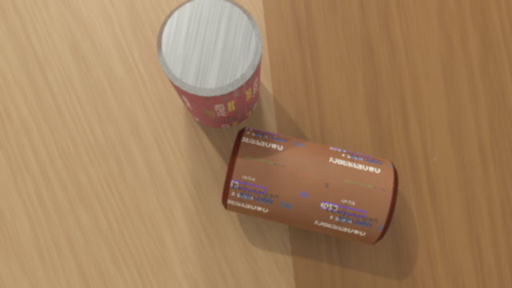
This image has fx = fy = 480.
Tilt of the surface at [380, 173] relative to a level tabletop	34°
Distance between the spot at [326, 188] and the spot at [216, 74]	4.5 inches
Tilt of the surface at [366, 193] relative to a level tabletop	2°
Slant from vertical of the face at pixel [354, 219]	56°
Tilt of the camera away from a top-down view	8°
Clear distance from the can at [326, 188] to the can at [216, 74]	0.4 inches
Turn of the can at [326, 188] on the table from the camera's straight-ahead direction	79°
